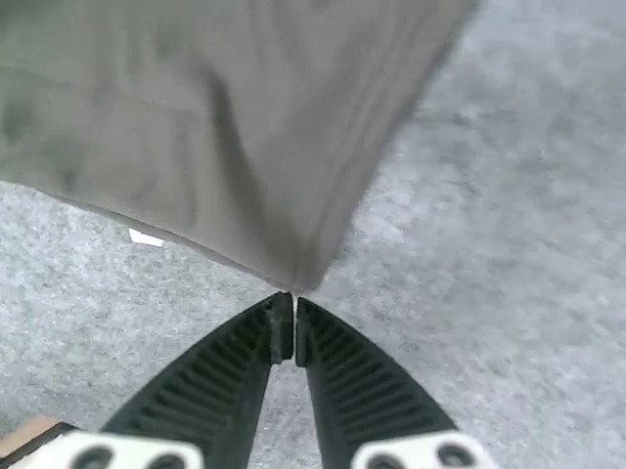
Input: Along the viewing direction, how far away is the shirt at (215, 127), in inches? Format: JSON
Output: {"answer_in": 7.6}
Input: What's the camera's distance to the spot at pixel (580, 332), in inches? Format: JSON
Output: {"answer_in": 9.4}
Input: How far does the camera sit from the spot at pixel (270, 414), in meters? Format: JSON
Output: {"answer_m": 0.259}
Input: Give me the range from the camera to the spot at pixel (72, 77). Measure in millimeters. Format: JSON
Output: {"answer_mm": 184}
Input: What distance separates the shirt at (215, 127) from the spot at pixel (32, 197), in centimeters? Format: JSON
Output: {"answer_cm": 9.3}
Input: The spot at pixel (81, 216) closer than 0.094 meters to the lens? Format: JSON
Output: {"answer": false}
